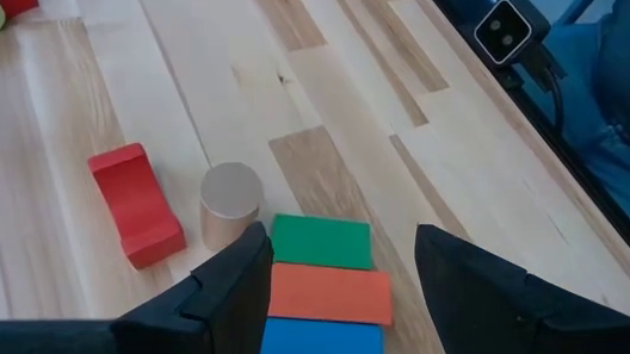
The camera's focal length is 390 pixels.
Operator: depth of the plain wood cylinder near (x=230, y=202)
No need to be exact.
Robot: 18 centimetres
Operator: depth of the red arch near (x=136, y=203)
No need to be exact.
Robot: 22 centimetres
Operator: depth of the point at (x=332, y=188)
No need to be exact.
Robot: 27 centimetres
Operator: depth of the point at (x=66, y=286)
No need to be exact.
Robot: 20 centimetres
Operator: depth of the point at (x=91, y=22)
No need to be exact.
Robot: 28 centimetres
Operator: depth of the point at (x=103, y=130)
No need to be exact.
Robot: 25 centimetres
